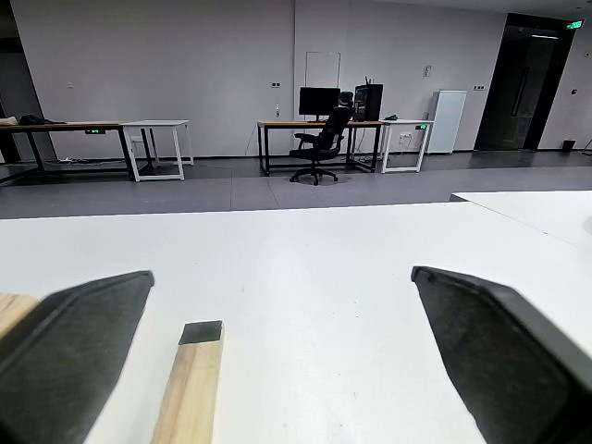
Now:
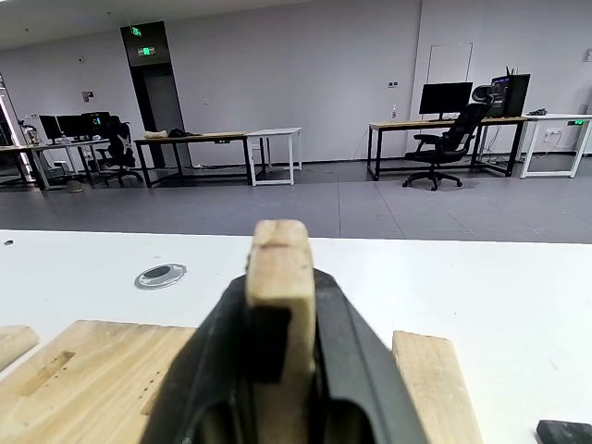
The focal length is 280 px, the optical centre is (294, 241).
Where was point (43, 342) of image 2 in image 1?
out of view
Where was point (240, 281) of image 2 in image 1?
on the gripper
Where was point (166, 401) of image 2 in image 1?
on the gripper
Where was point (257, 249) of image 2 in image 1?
moved
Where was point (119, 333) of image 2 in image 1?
out of view
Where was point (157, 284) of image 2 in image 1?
out of view
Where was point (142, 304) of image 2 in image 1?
out of view
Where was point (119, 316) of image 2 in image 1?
out of view
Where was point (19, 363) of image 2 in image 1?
out of view
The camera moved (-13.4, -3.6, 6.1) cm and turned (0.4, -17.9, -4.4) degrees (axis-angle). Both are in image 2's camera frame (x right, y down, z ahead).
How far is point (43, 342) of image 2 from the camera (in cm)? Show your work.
Same point in image 1: out of view, so can't triangulate
Depth by eye ≈ 21.2 cm
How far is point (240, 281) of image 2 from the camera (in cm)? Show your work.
Same point in image 1: it moves with the camera, so can't triangulate
Depth by eye ≈ 7.9 cm
